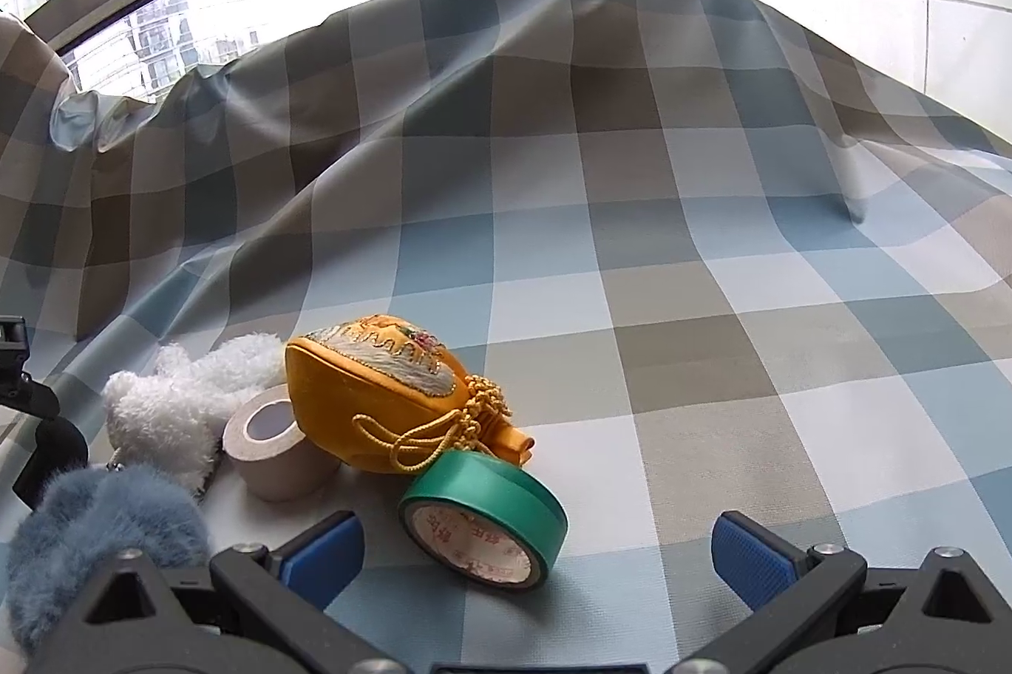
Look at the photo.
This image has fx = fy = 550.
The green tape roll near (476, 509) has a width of 4.3 cm.
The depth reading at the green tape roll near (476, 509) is 13.5 cm.
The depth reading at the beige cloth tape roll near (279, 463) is 19.0 cm.
